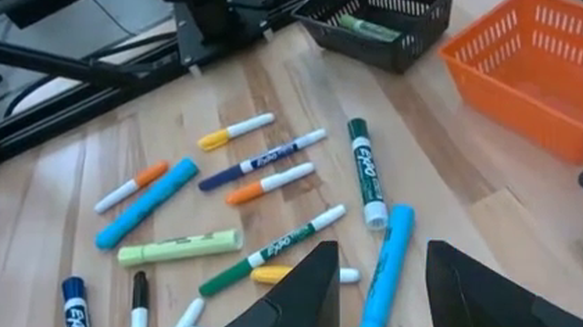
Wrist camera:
Operator: Suppose the camera faces due south. Is the white marker located at <193, 308> on the east or west side of the green marker located at <329, 216>?
Options: east | west
Robot: east
Operator: To guide a person at the camera from the green marker located at <329, 216> to the white marker located at <193, 308>, do I say go left or right?
Options: right | left
Robot: left
